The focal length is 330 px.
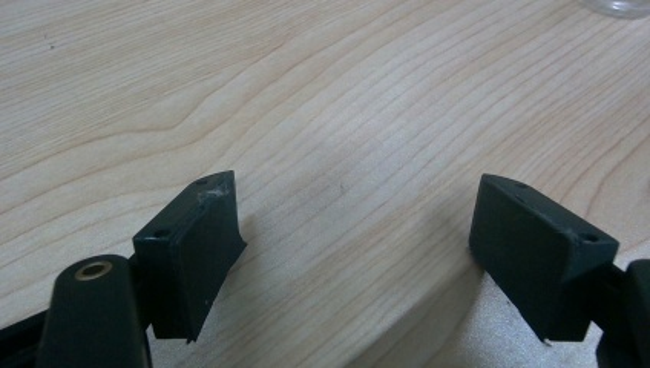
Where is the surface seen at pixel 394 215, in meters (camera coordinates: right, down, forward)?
(0.023, 0.011, 0.113)

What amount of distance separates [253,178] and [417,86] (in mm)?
77

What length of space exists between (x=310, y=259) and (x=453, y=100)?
8.6 cm

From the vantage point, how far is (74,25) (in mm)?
153

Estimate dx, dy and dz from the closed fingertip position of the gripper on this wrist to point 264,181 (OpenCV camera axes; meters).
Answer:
(-0.031, -0.008, 0.005)

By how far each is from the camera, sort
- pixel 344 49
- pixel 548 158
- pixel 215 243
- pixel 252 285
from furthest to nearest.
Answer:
pixel 344 49 → pixel 548 158 → pixel 252 285 → pixel 215 243

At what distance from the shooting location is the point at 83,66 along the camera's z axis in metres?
0.142

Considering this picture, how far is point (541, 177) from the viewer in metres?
0.119

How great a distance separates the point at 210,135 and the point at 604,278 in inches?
4.77

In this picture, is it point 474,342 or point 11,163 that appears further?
point 11,163

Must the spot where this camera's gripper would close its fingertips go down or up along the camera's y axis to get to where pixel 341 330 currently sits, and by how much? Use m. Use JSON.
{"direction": "down", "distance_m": 0.035}

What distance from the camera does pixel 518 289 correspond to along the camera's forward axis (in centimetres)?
7.4

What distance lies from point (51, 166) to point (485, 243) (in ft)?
0.484

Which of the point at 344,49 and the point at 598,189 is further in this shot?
the point at 344,49

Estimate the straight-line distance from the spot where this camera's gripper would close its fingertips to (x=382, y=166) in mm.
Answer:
19

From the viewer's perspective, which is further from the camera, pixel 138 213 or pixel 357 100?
pixel 357 100

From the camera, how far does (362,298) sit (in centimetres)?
10.1

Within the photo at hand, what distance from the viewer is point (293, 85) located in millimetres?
138

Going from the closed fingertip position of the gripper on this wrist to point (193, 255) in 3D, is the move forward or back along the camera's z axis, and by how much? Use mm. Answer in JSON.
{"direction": "back", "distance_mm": 47}

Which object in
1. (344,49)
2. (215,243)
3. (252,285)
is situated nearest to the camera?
(215,243)

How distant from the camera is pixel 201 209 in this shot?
0.236 feet

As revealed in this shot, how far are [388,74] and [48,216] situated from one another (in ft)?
0.448

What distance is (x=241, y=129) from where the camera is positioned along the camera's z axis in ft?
0.419

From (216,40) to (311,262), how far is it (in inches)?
4.29

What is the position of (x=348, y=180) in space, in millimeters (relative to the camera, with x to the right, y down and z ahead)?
(8, -1, 118)

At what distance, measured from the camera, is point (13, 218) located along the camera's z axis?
0.111m

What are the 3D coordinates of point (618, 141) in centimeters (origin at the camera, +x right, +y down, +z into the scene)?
(11.2, -1.6, 12.6)
